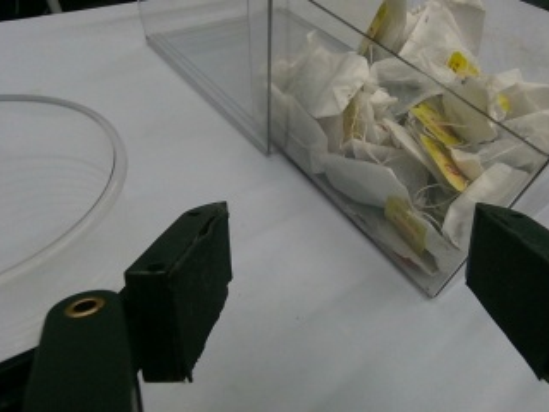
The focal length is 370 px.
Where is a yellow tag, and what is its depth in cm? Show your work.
Position in the image: (398, 212)
Edge pixels: (387, 199), (424, 244)
Size in the image = sqrt((424 - 387)^2 + (244 - 199)^2) = 58 px
True size ≈ 2.7 cm
Distance from the camera = focal length * true size / size in the image = 370 * 2.7 / 58 = 17.2 cm
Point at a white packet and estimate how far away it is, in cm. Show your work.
Position in the image: (494, 187)
Edge pixels: (447, 237), (512, 168)
Size in the image = sqrt((512 - 447)^2 + (237 - 168)^2) = 95 px
True size ≈ 3.9 cm
Distance from the camera = focal length * true size / size in the image = 370 * 3.9 / 95 = 15.2 cm
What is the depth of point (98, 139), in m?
0.238
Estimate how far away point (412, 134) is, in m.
0.178
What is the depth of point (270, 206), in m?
0.215
